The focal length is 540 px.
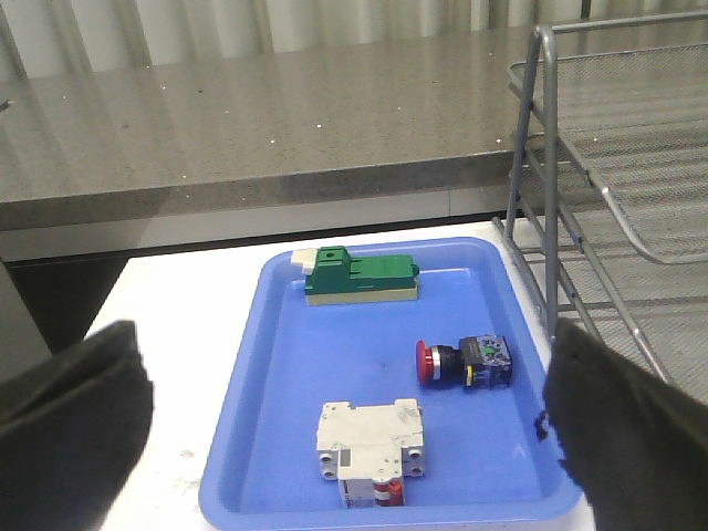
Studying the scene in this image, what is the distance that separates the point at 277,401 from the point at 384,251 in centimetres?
20.7

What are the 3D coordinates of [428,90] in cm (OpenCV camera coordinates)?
(11.6, -23.8, 85.7)

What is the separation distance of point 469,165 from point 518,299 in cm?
18.0

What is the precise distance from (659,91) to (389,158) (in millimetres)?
293

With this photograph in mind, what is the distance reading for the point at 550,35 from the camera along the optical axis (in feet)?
1.37

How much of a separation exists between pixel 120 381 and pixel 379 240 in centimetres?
59.0

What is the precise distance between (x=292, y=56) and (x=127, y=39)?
370mm

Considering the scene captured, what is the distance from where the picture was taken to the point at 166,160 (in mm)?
723

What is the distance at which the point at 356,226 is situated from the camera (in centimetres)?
70.0

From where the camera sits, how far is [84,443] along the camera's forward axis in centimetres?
7.7

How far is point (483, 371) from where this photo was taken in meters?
0.45

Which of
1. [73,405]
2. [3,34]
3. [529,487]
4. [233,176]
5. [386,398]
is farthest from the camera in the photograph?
[3,34]

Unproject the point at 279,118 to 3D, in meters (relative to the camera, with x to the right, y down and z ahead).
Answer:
(-0.114, -0.185, 0.822)

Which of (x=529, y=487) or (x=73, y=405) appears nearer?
(x=73, y=405)

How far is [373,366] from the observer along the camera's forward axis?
494 millimetres

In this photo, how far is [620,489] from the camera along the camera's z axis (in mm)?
79

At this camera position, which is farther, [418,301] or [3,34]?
[3,34]

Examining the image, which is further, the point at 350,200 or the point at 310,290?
the point at 350,200

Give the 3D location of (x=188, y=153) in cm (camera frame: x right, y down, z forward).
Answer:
(-22.6, -11.9, 73.8)

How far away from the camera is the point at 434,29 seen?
1159 millimetres

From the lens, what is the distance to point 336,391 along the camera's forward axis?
1.554 feet

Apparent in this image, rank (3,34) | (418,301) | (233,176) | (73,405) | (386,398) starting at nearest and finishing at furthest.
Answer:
1. (73,405)
2. (386,398)
3. (418,301)
4. (233,176)
5. (3,34)

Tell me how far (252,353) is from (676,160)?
39.1cm
